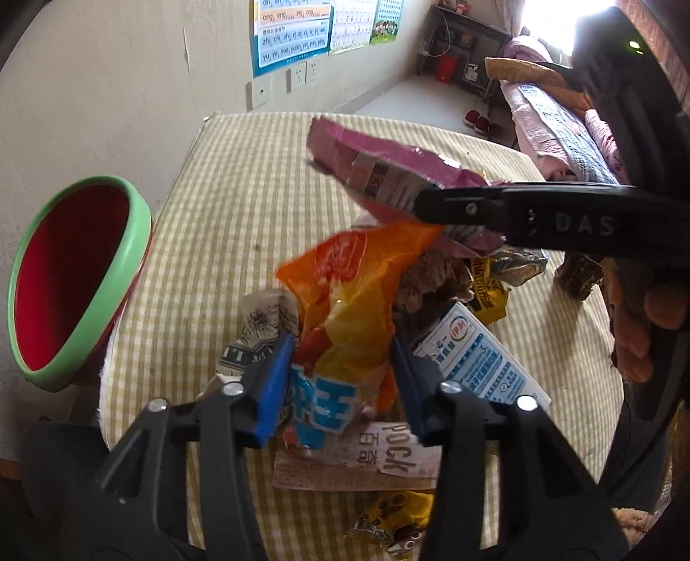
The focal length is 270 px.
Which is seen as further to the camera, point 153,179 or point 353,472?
point 153,179

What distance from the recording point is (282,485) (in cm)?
10.4

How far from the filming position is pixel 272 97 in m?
0.649

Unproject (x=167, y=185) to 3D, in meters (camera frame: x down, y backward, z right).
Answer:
(-0.196, -0.486, -0.399)

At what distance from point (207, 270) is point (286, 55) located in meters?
0.732

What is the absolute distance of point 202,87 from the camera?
16.31 inches

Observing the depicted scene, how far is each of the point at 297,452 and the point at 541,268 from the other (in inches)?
8.51

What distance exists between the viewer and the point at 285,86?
661 millimetres

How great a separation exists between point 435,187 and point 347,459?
14.9 cm

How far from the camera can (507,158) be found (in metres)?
0.350

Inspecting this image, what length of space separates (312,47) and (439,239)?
34.70 inches

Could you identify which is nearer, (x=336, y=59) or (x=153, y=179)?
(x=153, y=179)

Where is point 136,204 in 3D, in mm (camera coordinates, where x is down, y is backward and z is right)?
(-62, -186, -191)

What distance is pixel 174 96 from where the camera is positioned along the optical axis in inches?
14.40

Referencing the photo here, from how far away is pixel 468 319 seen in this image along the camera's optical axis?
155 millimetres

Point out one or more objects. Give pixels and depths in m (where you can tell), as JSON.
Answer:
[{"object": "bin", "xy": [82, 276]}, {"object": "orange wrapper", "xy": [345, 294], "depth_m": 0.115}, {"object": "wall", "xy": [108, 86]}]

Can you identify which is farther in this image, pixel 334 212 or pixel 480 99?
pixel 480 99

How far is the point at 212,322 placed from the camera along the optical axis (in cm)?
17.2
